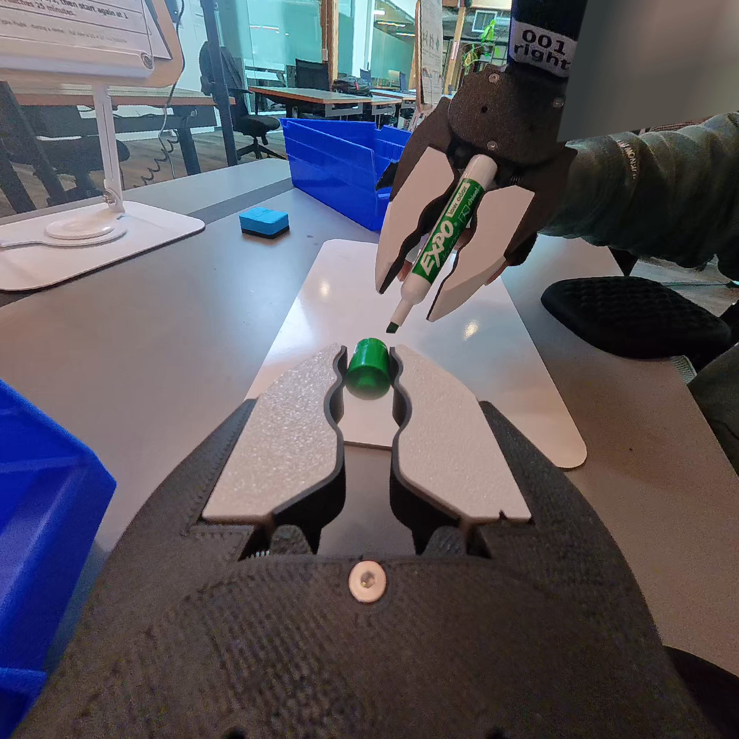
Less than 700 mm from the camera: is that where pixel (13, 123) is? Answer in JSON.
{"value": false}
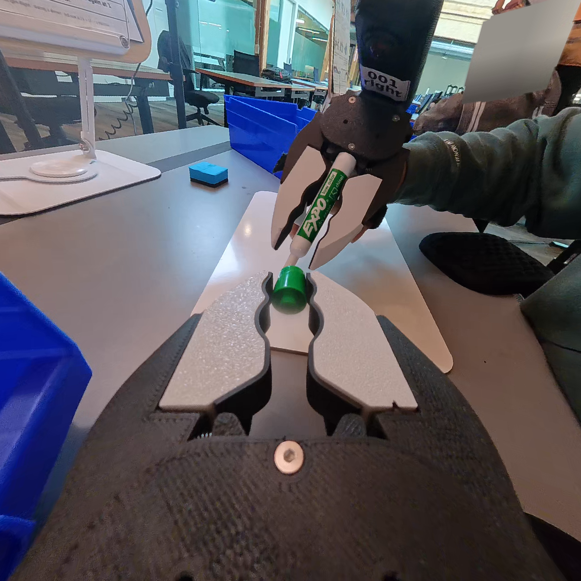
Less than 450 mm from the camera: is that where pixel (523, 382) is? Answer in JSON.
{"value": true}
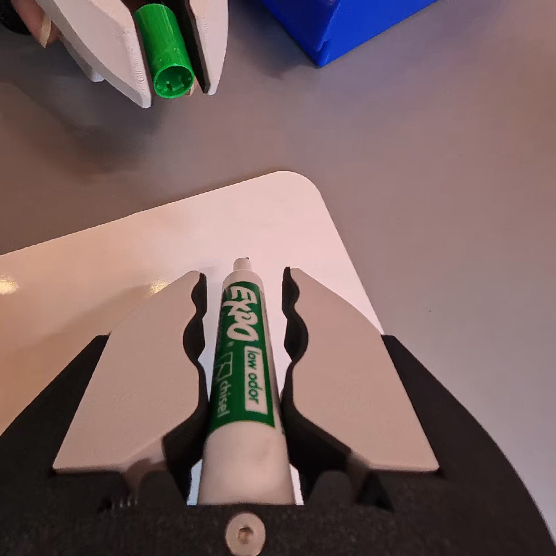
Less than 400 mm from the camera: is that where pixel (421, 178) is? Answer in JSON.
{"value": true}
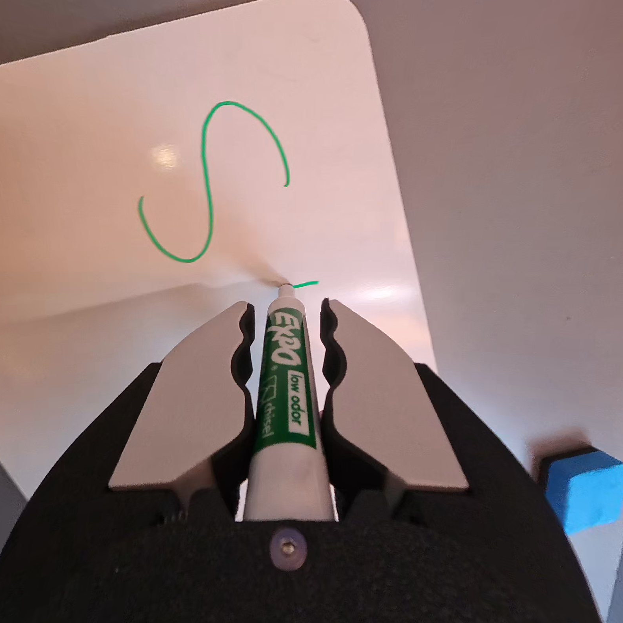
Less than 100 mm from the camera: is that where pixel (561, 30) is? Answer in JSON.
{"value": false}
